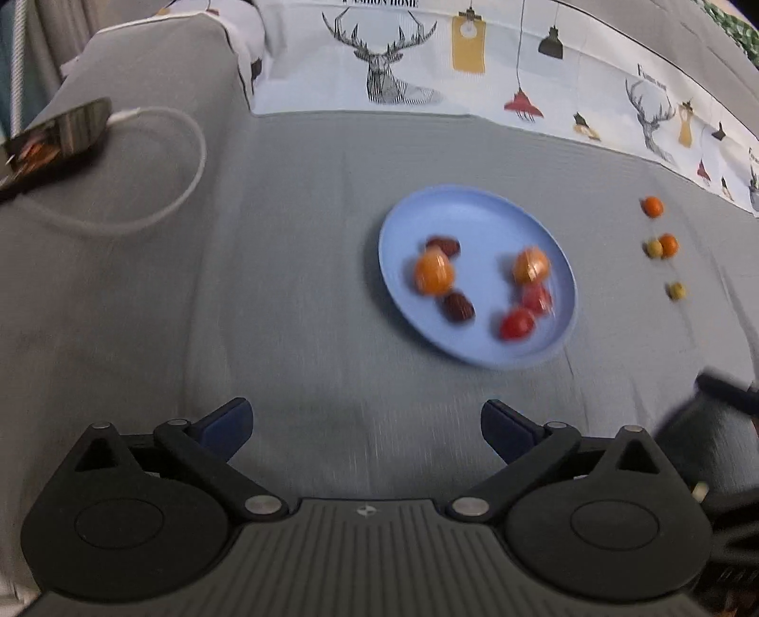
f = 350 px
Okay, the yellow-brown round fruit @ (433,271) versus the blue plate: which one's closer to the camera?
The yellow-brown round fruit
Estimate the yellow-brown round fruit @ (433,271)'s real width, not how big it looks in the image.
37 millimetres
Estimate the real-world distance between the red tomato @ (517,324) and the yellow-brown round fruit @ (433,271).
85 millimetres
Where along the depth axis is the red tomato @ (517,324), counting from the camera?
278 millimetres
